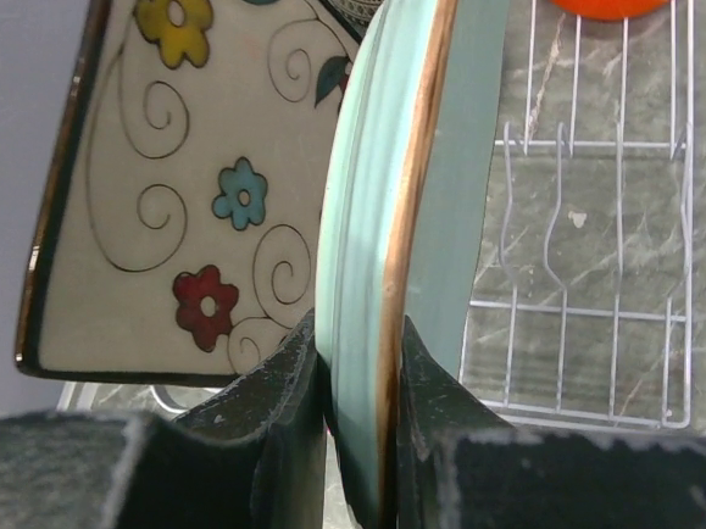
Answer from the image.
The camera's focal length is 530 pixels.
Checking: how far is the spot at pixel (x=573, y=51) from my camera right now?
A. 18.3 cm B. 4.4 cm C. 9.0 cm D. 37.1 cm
D.
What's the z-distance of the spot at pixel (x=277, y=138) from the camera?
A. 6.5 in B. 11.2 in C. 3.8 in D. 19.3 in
B.
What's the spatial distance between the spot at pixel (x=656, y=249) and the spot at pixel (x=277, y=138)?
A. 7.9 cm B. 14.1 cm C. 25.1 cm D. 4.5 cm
C.
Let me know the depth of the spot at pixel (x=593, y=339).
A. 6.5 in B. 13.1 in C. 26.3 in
B.
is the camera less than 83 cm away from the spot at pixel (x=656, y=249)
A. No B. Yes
B.
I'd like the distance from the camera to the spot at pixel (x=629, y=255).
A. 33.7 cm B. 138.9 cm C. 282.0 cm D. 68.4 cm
A.
